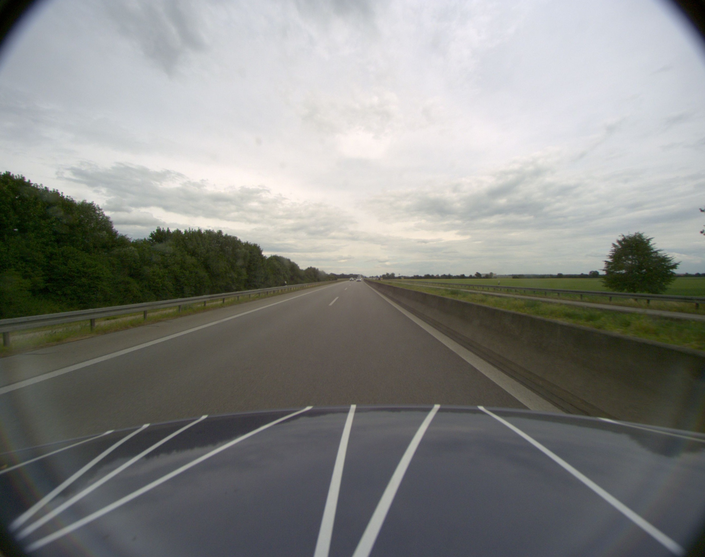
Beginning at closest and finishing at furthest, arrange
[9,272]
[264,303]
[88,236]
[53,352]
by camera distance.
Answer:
1. [53,352]
2. [264,303]
3. [9,272]
4. [88,236]

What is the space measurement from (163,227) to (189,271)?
1087 cm

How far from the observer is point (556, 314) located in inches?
217

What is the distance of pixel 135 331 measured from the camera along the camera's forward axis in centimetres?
862

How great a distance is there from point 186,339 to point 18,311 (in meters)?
27.3

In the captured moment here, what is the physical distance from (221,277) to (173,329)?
50.8m

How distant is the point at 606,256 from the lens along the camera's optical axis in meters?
26.0

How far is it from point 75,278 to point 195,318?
94.0 ft

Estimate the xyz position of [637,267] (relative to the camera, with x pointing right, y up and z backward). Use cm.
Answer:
(2749, 132, -2396)

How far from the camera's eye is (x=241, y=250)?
61663 millimetres

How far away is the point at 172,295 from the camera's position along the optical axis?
41.0m

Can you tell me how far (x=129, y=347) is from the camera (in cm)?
642

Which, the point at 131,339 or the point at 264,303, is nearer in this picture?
the point at 131,339

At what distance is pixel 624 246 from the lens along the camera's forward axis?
24338 mm

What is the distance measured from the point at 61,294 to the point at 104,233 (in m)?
12.3

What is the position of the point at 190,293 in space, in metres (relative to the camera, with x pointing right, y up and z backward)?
(-29.55, -2.25, -44.86)

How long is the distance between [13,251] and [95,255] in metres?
8.39

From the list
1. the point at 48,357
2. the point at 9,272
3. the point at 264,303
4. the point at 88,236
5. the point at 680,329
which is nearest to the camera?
the point at 48,357

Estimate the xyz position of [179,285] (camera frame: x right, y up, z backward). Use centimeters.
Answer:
(-3050, -79, -4324)

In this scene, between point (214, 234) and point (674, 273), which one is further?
point (214, 234)

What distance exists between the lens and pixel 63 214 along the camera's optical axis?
29.9 meters

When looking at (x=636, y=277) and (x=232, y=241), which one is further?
(x=232, y=241)

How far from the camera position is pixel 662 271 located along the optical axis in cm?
2277
